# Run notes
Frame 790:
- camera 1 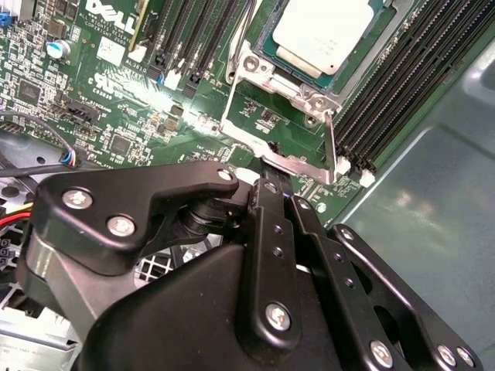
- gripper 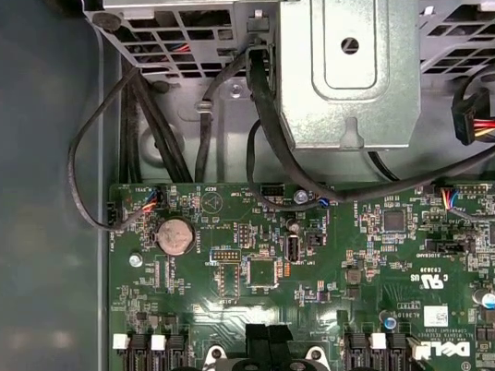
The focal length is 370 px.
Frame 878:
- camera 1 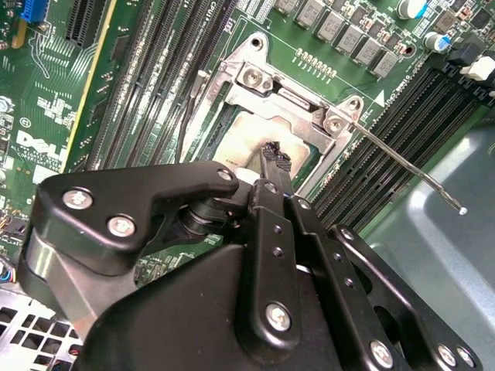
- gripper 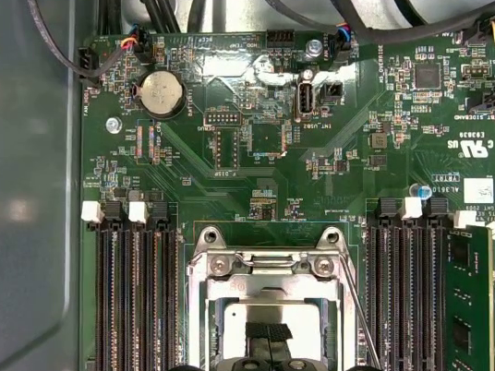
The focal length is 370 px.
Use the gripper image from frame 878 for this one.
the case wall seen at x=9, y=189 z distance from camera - 0.126 meters
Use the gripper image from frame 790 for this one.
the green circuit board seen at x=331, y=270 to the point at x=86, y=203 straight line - 0.138 meters
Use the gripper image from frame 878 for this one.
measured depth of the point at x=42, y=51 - 0.146 meters
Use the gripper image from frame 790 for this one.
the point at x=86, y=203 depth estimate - 0.188 meters
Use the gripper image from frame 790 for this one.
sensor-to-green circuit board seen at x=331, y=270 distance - 0.206 meters
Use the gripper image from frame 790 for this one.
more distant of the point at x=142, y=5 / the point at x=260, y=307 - The point at x=260, y=307
